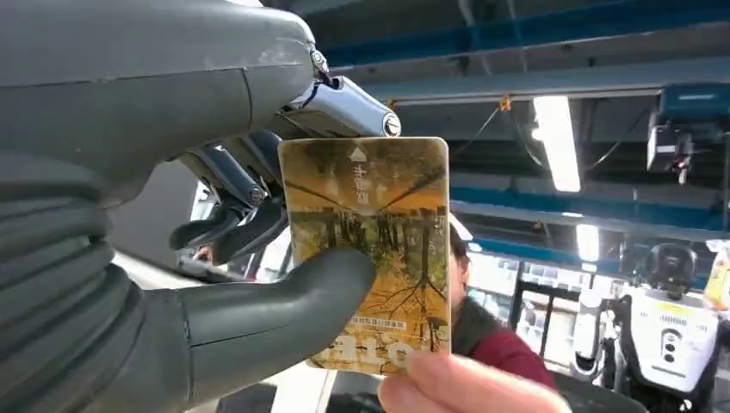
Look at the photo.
What's the camera depth reading for point 658,293?
Options: 5.1 ft | 8.8 ft
5.1 ft
